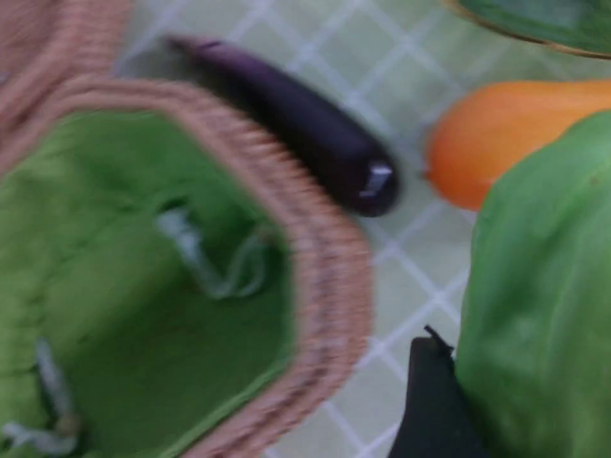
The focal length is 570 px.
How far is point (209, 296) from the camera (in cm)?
34.8
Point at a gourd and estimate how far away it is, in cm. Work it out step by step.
Location: (512, 116)
Edge pixels: (427, 176), (604, 80)
Size in the image = sqrt((604 - 427)**2 + (176 - 80)**2) = 201 px
Actual size ~ 10.6 cm
Distance from the camera = focal length * actual size / size in the image = 570 * 10.6 / 201 = 30.1 cm
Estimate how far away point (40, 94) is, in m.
0.278
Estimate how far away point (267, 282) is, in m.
0.344
